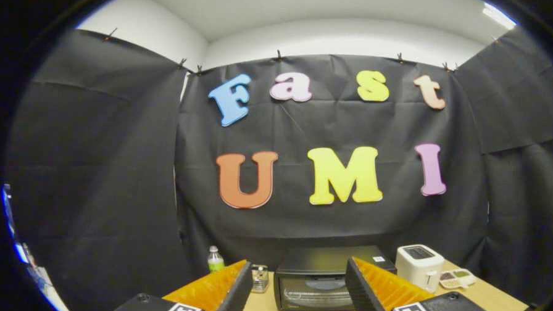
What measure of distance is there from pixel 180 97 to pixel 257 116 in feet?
1.734

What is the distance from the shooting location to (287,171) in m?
0.930

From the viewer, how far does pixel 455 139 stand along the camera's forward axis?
80.1 centimetres

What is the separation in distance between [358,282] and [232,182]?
890 mm

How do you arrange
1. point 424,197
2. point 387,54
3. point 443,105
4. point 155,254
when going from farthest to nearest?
point 387,54 → point 443,105 → point 424,197 → point 155,254

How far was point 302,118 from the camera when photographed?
1.002m

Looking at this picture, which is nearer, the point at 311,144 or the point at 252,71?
the point at 311,144

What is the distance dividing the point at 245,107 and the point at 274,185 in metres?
0.513

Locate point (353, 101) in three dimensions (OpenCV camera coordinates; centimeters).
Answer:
(40.6, -35.1, 98.8)

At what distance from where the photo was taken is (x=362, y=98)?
38.92 inches

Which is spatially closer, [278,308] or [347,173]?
[278,308]

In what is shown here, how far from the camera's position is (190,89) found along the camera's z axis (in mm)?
1118

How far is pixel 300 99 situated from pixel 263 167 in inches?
18.19

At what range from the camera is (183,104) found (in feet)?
3.514

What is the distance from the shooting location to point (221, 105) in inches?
42.63

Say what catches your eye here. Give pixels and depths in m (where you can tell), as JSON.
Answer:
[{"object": "small bottle", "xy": [215, 260], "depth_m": 0.569}, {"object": "small divided tray", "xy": [457, 279]}, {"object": "white toaster", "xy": [419, 265], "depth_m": 0.377}, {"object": "black cloth wall", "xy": [97, 205]}]

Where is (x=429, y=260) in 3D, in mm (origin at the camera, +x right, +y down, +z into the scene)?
(470, 359, 388)

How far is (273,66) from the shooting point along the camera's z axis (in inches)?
44.95
